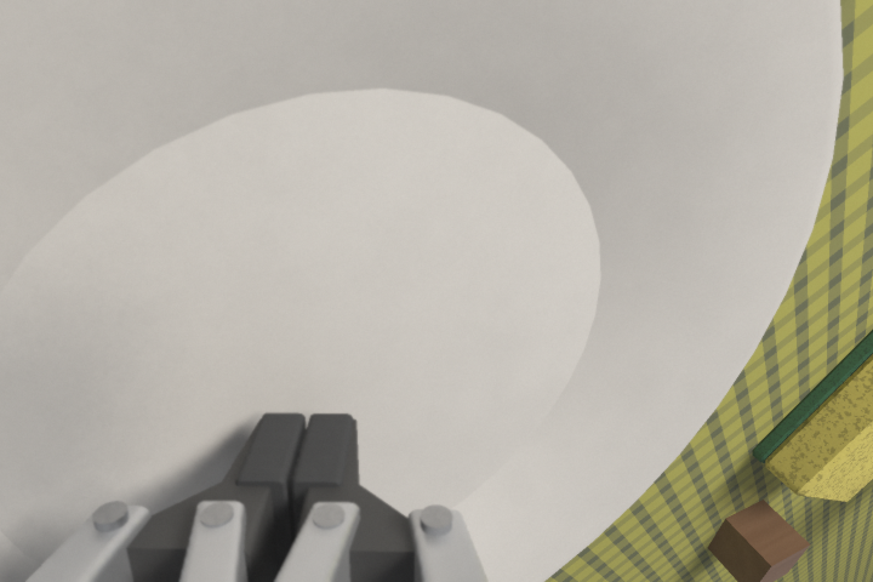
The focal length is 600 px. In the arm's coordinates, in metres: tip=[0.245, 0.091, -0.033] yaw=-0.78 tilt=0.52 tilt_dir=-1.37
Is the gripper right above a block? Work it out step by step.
Block: at (757, 545)
Going straight down, the gripper lands at: (295, 428)
Offset right in the image ≈ 0.206 m
Offset up in the image ≈ -0.180 m
Image right, in the arm's axes = (cos(yaw), sin(yaw)) = (cos(-0.78), sin(-0.78)) = (0.711, -0.703)
Image up, in the arm's axes = (-sin(yaw), cos(yaw)) = (0.703, 0.711)
Move = offset right · image right + offset up · image up = 0.206 · (0.711, -0.703) + (-0.180) · (0.703, 0.711) = (0.020, -0.273) m
Target = tip + move = (0.245, 0.091) + (0.020, -0.273) = (0.265, -0.182) m
Length of the move = √(0.020² + (-0.273)²) = 0.274 m
Lined up (within 0.02 m)? 0.274 ≥ 0.02, so no
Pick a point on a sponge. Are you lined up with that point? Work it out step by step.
Sponge: at (854, 414)
Going straight down, the gripper lands at: (295, 428)
Offset right in the image ≈ 0.214 m
Offset up in the image ≈ -0.087 m (measured in the arm's xy plane; from this camera angle, the point appears above the landing spot)
Image right, in the arm's axes = (cos(yaw), sin(yaw)) = (cos(-0.78), sin(-0.78)) = (0.711, -0.703)
Image up, in the arm's axes = (-sin(yaw), cos(yaw)) = (0.703, 0.711)
Move = offset right · image right + offset up · image up = 0.214 · (0.711, -0.703) + (-0.087) · (0.703, 0.711) = (0.091, -0.212) m
Target = tip + move = (0.245, 0.091) + (0.091, -0.212) = (0.336, -0.121) m
Length of the move = √(0.091² + (-0.212)²) = 0.231 m
Lined up (within 0.02 m)? 0.231 ≥ 0.02, so no
